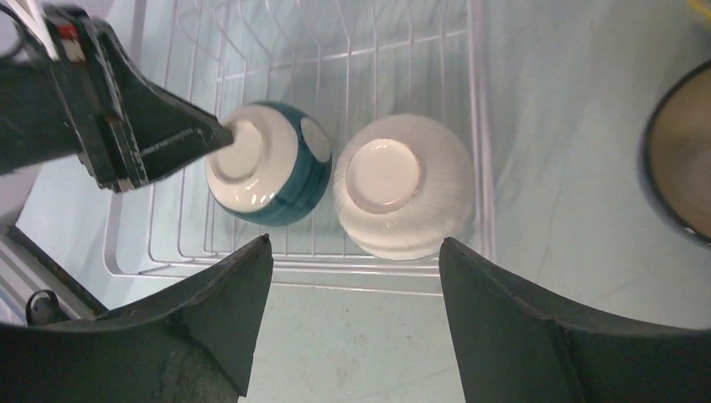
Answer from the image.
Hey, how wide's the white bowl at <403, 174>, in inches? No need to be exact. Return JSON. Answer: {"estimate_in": 4}
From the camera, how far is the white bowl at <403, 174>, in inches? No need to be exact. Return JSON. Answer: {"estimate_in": 9}
